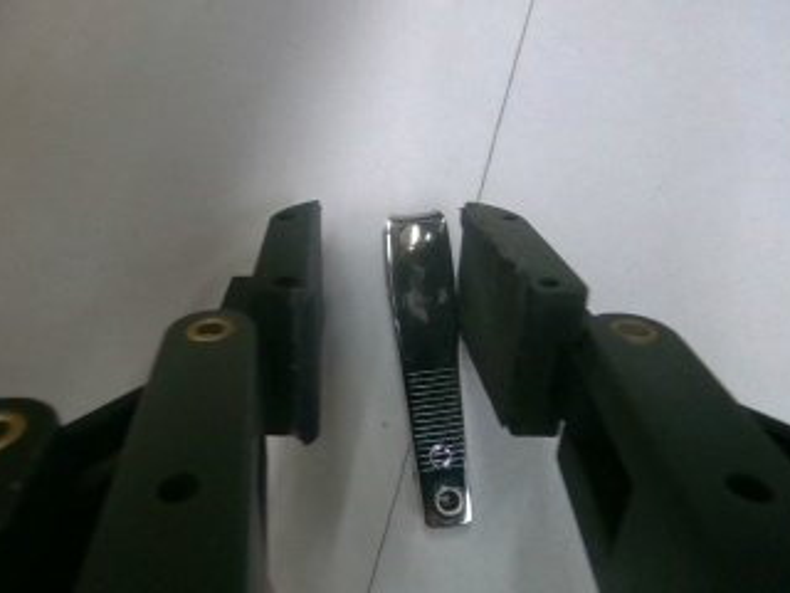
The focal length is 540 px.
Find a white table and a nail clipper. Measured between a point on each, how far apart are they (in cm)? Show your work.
White table: pixel (139, 149), depth: about 11.4 cm
Nail clipper: pixel (425, 371), depth: about 9.8 cm
Offset in the image plane: about 7.4 cm
Depth offset = 11.4 - 9.8 = 1.6 cm
Straight-line distance = sqrt(offset in the image plane^2 + depth offset^2) = sqrt(7.4^2 + 1.6^2) = 7.6 cm
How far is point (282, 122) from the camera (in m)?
0.116
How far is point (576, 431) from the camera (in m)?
0.073
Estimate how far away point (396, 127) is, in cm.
11.6
